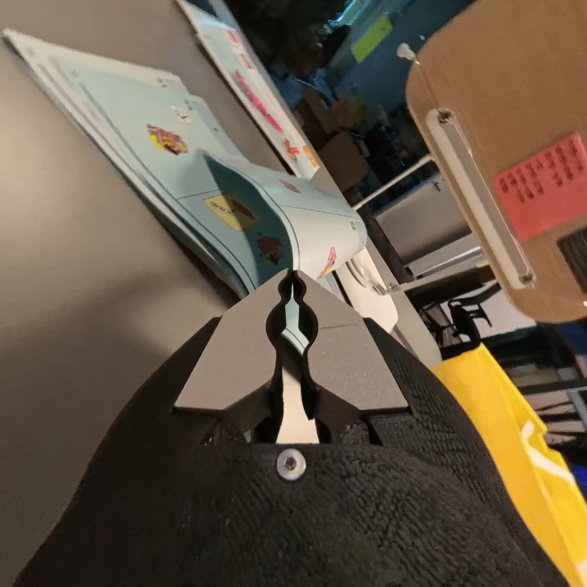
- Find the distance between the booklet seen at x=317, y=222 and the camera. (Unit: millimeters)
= 192
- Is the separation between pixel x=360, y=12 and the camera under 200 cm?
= nope
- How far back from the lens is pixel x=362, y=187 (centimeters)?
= 381.1
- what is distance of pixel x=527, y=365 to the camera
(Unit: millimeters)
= 2498
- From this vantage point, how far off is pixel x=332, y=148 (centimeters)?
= 248.0
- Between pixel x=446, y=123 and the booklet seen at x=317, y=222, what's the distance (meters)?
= 0.183
